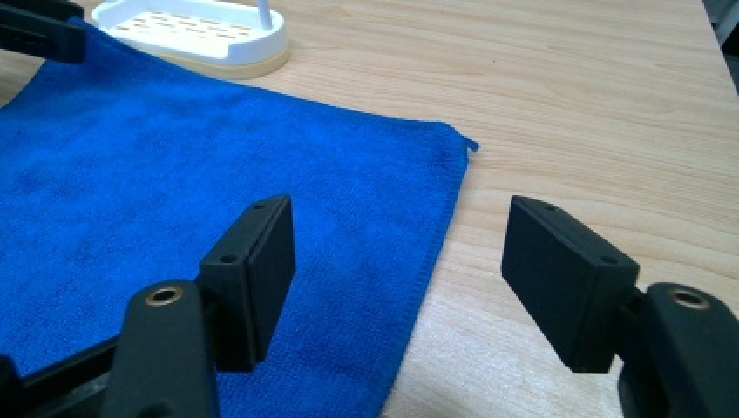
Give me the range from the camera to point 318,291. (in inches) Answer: 6.1
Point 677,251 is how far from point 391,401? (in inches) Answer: 5.6
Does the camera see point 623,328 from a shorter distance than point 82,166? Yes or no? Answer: Yes
